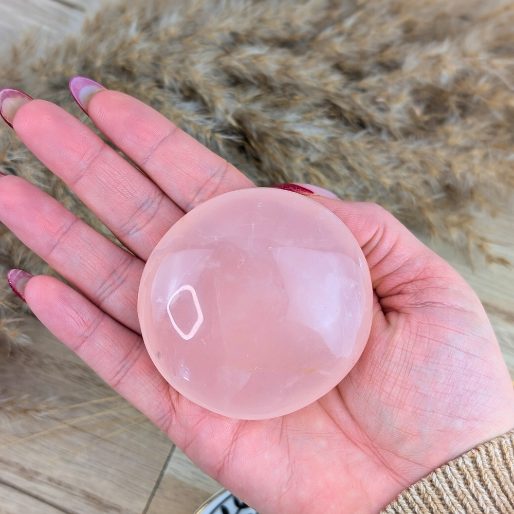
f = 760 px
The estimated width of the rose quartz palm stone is 7.0 centimeters.
